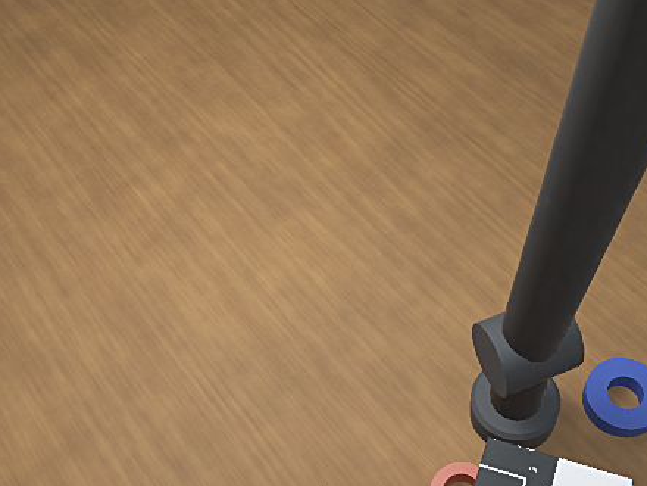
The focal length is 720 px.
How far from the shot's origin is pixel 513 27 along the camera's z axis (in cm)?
95.4

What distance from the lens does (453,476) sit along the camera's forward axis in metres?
0.580

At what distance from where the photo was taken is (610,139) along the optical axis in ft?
0.979

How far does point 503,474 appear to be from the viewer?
1.294 ft

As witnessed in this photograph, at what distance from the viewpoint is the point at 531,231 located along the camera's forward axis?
0.396 m

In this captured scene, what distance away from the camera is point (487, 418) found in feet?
1.926

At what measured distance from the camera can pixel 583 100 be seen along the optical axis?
297 mm
